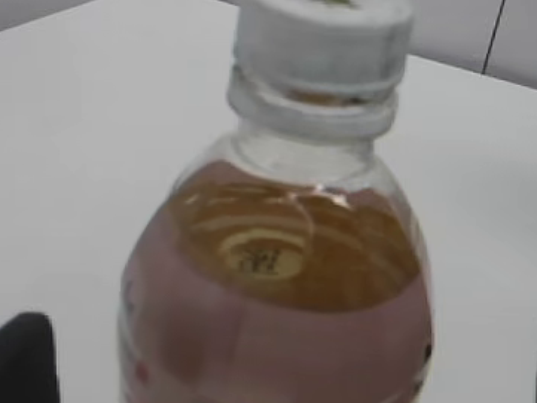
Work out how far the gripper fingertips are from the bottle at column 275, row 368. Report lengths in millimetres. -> Around 11 millimetres
